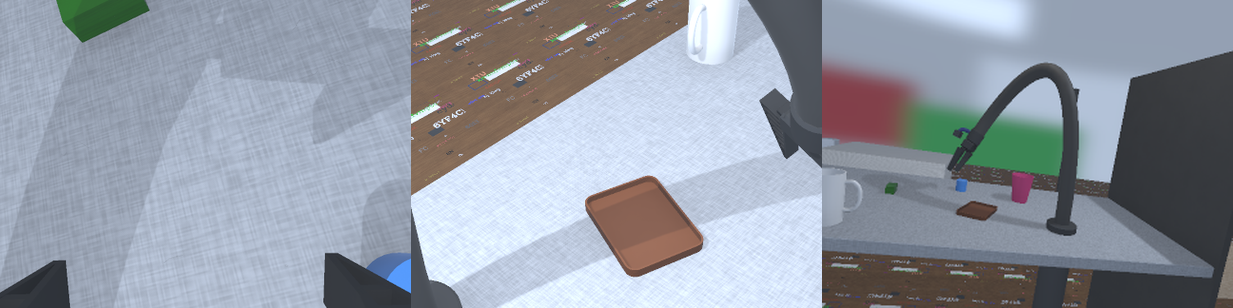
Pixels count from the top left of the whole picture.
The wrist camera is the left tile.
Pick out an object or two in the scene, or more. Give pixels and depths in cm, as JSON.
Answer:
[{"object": "block", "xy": [100, 0], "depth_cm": 22.3}]

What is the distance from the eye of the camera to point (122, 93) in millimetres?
232

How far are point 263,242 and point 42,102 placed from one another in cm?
17.0

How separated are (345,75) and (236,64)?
63 millimetres

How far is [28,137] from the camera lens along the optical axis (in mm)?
238

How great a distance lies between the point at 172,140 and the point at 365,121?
109 millimetres

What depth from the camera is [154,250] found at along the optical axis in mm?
204

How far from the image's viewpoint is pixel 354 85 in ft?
0.671

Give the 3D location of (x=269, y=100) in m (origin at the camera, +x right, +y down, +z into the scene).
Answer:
(0.037, -0.031, 0.212)

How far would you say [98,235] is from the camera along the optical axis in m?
0.212

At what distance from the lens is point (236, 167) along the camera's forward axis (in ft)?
0.677

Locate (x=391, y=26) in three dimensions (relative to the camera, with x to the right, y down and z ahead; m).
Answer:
(0.106, -0.072, 0.208)

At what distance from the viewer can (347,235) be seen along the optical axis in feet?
0.613

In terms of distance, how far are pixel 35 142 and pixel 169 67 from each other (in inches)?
3.96

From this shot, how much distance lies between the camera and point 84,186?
22.2cm
